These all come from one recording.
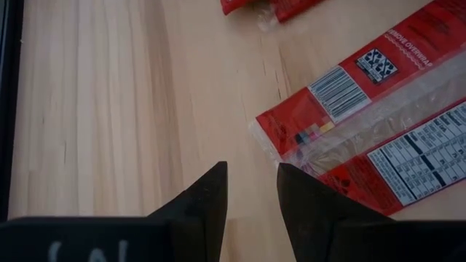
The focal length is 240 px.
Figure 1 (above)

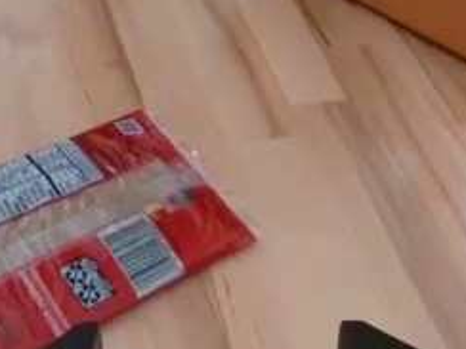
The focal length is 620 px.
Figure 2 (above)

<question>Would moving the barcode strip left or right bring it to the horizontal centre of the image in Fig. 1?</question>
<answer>left</answer>
